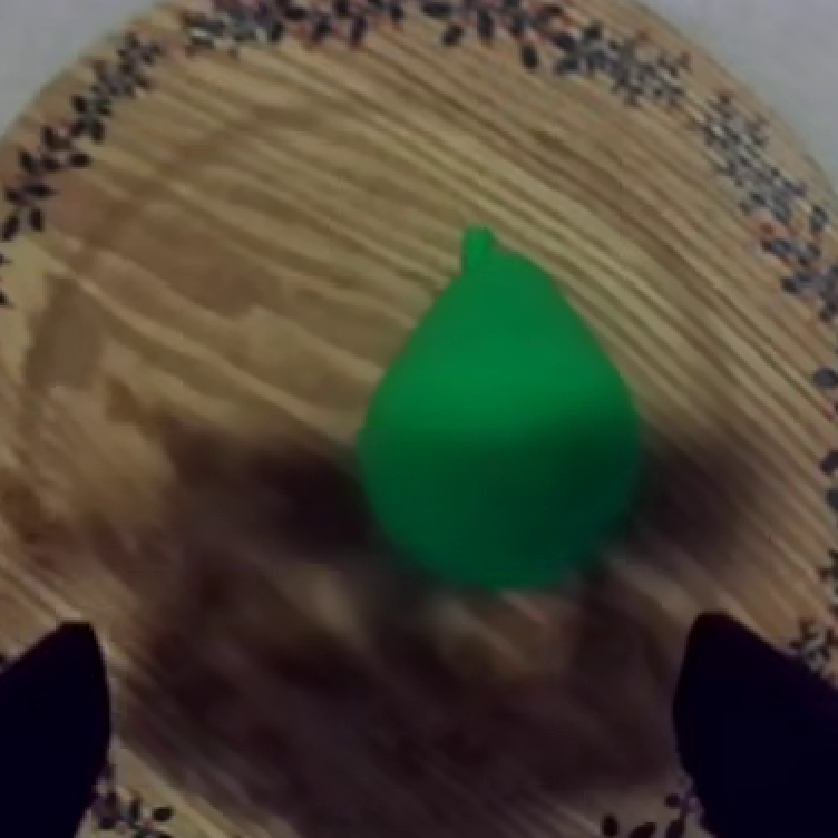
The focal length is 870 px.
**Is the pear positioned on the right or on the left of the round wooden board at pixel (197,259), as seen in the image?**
right

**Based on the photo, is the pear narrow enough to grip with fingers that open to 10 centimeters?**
yep

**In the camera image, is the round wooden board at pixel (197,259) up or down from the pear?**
up

